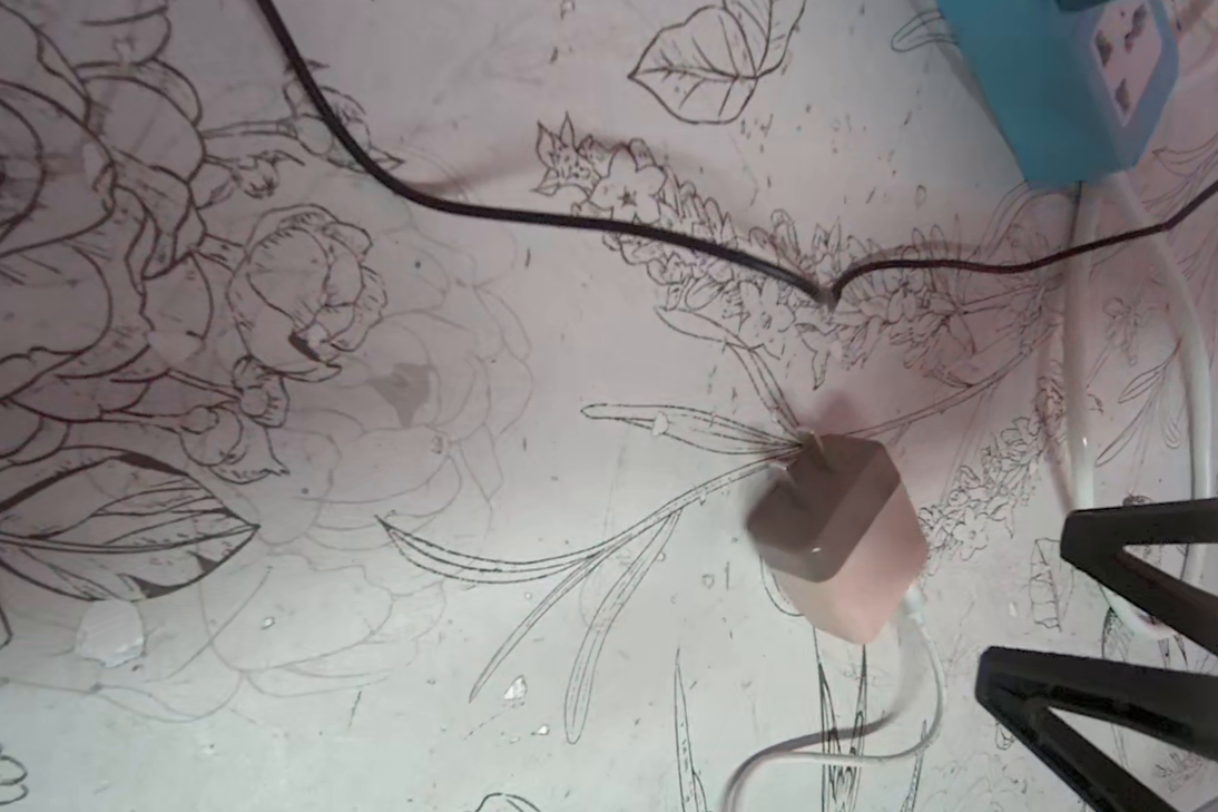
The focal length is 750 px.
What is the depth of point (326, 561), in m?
0.162
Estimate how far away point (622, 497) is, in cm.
19.9
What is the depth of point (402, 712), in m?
0.176
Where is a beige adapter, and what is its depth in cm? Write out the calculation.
Pixel: (833, 524)
Opposite edges: (777, 480), (911, 584)
Size in the image = √((911 - 777)² + (584 - 480)²) = 170 px
Real size ≈ 5.0 cm
Distance from the camera = focal length × real size / size in the image = 750 × 5.0 / 170 = 22.1 cm
